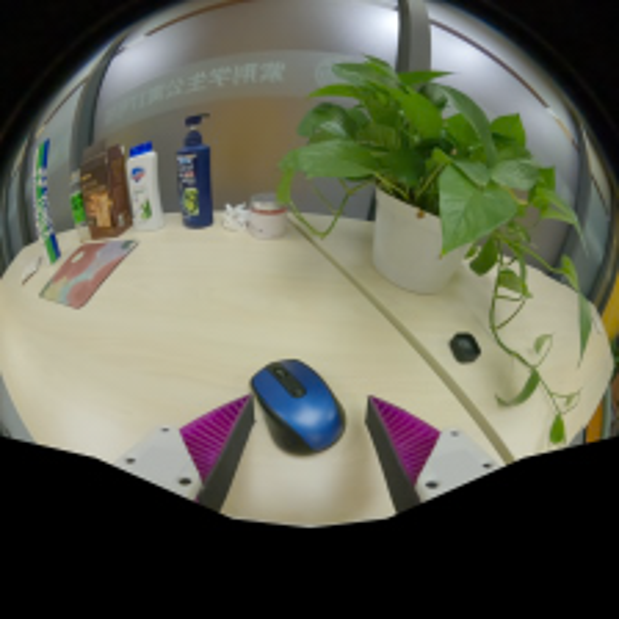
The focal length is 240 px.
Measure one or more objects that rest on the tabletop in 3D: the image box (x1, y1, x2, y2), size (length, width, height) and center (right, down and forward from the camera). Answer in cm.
blue computer mouse: [251, 359, 345, 453], [8.4, 5.3, 3.8], [-1.1, 8.2, 18.9] cm

